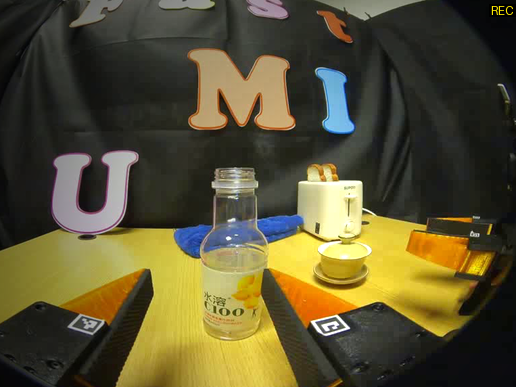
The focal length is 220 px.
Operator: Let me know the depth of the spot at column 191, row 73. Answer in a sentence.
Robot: The depth of the spot at column 191, row 73 is 22.2 in.
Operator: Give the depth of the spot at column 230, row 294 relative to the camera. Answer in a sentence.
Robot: The distance from the camera to the spot at column 230, row 294 comes out to 6.1 in.
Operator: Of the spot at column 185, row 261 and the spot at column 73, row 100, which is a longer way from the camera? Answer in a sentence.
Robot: In this photo, of the spot at column 185, row 261 and the spot at column 73, row 100, the more distant one is the spot at column 73, row 100.
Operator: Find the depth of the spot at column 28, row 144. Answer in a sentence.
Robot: Measured from the camera, the spot at column 28, row 144 is 15.9 in away.
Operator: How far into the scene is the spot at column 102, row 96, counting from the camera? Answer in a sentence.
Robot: The spot at column 102, row 96 has a depth from the camera of 19.3 in.
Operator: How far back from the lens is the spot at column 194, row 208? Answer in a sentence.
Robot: The estimated depth of the spot at column 194, row 208 from the camera is 25.3 in.
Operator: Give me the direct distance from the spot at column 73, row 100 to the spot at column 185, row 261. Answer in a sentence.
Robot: Measured in 3D, the distance from the spot at column 73, row 100 to the spot at column 185, row 261 is 26.7 in.
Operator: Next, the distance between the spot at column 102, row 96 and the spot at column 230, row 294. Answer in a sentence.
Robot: Measured point to point, the spot at column 102, row 96 and the spot at column 230, row 294 are 28.5 in apart.
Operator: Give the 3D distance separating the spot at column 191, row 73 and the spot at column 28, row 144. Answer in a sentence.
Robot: The spot at column 28, row 144 lies at a distance from the spot at column 191, row 73 of about 25.9 in.
